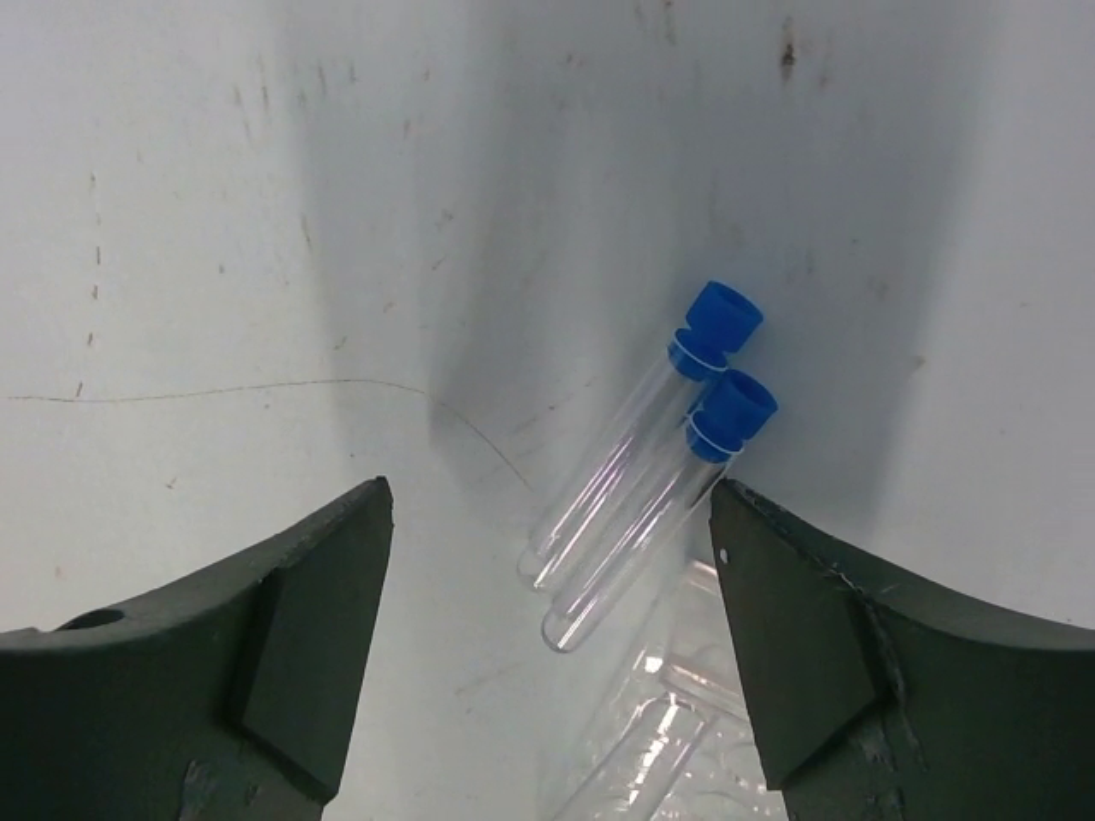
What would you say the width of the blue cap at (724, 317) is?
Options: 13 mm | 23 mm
13 mm
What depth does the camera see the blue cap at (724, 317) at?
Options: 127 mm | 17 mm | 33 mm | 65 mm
127 mm
